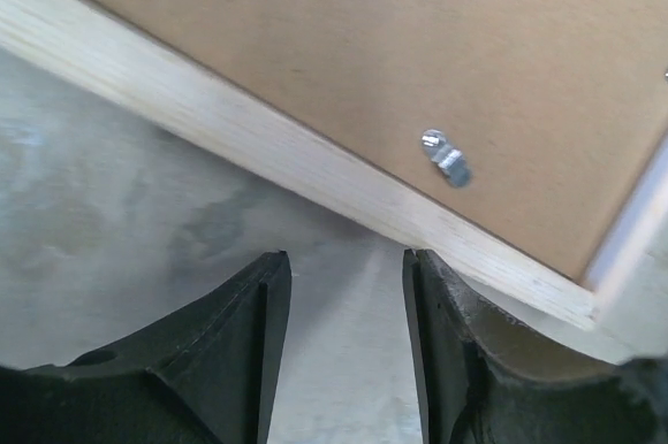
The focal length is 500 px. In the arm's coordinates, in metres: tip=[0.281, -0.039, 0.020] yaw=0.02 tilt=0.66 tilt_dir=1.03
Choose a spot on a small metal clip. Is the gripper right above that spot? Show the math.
Small metal clip: at (441, 151)
Spot straight below the gripper: (337, 248)
Gap right in the image ≈ 0.033 m
Gap up in the image ≈ 0.030 m
Image right, in the arm's axes = (cos(yaw), sin(yaw)) = (cos(0.02), sin(0.02)) = (1.000, 0.020)
Image up, in the arm's axes = (-sin(yaw), cos(yaw)) = (-0.020, 1.000)
Move = gap right · image right + gap up · image up = 0.033 · (1.000, 0.020) + 0.030 · (-0.020, 1.000) = (0.032, 0.031) m
New position = tip + move = (0.281, -0.039) + (0.032, 0.031) = (0.313, -0.008) m
Distance to move = √(0.032² + 0.031²) = 0.045 m
Lined up (within 0.02 m)? 0.045 ≥ 0.02, so no
